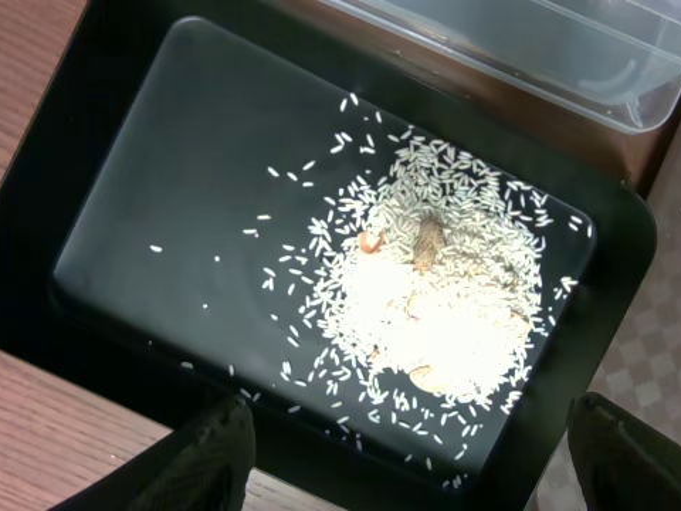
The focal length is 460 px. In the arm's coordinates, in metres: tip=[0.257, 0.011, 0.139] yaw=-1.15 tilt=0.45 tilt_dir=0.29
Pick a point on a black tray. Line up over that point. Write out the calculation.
Black tray: pixel (128, 371)
Spot straight below the gripper: (388, 317)
Error right in the image ≈ -0.129 m
Error up in the image ≈ -0.027 m
Image right, in the arm's axes = (cos(yaw), sin(yaw)) = (cos(-1.15), sin(-1.15)) = (0.408, -0.913)
Image up, in the arm's axes = (-sin(yaw), cos(yaw)) = (0.913, 0.408)
Move = error right × image right + error up × image up = -0.129 × (0.408, -0.913) + (-0.027) × (0.913, 0.408) = (-0.077, 0.107) m
New position = tip + move = (0.257, 0.011) + (-0.077, 0.107) = (0.180, 0.118) m
Distance to move = √((-0.077)² + 0.107²) = 0.132 m
Lined up before the move (within 0.02 m)? 0.132 ≥ 0.02, so no
